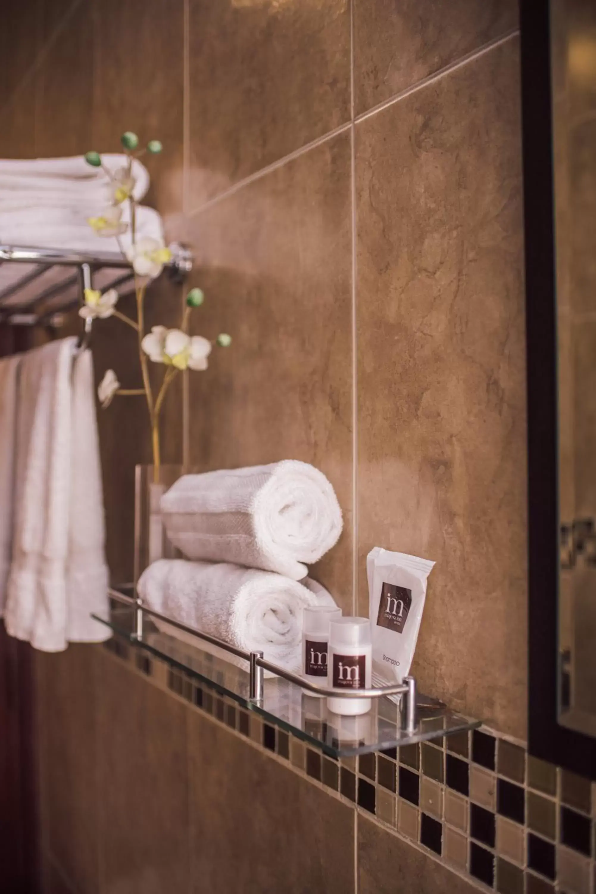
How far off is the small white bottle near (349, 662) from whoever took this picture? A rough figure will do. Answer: Somewhere near 87 centimeters.
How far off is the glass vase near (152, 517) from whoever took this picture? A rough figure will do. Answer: Somewhere near 116 centimeters.
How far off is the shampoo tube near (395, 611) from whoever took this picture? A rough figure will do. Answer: Somewhere near 93 centimeters.
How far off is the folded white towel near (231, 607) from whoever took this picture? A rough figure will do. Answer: Somewhere near 96 centimeters.
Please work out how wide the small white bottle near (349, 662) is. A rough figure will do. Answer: Somewhere near 3 centimeters.
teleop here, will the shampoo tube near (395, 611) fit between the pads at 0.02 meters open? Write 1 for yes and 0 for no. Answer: 0
